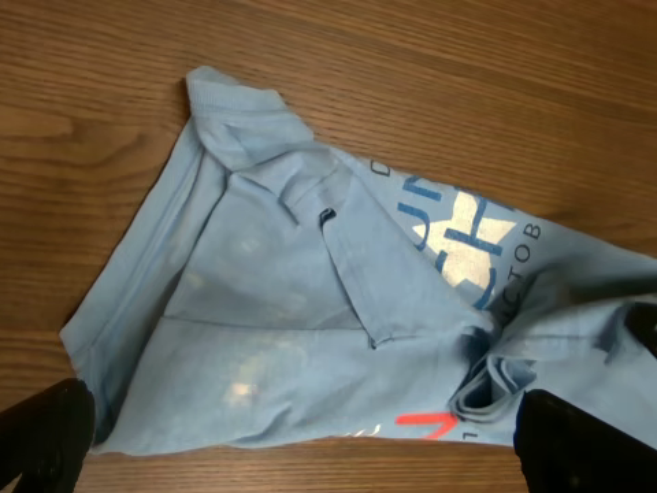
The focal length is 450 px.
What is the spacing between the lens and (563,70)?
1.185 feet

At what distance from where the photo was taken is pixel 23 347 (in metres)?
0.24

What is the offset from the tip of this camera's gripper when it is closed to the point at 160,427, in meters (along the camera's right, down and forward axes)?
(-0.088, 0.067, 0.146)

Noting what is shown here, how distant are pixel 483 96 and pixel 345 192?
5.54 inches

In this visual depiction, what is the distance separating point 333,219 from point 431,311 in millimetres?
98

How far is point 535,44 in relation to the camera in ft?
1.15

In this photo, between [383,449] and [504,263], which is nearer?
[383,449]

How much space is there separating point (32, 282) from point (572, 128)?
404mm

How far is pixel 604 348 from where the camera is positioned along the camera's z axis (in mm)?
307

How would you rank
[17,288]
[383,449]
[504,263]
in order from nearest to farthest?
[17,288] < [383,449] < [504,263]

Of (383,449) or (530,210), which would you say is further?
(530,210)

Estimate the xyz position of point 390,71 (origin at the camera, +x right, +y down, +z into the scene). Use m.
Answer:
(0.043, -0.121, 0.311)

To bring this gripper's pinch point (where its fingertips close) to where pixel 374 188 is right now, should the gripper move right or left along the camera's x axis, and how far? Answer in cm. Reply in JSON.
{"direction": "right", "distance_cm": 3.6}

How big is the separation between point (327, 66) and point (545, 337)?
232mm

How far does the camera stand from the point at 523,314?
337 millimetres

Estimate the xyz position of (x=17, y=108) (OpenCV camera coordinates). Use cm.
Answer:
(-17.2, -7.6, 23.6)

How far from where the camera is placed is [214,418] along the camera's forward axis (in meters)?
0.26

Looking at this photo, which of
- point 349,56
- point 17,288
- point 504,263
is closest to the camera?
point 17,288

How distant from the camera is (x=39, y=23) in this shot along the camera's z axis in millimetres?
237

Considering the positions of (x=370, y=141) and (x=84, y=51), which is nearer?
(x=84, y=51)

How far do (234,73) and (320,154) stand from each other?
0.07 m

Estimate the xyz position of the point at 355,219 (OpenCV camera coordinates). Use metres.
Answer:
(0.017, -0.018, 0.295)

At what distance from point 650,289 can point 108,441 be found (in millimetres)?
398

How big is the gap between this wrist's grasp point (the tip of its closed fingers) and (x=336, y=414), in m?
0.20

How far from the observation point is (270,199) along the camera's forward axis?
268 millimetres

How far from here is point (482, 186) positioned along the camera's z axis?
0.34m

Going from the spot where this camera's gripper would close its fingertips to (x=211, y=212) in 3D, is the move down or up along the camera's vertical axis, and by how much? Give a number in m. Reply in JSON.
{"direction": "up", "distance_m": 0.054}
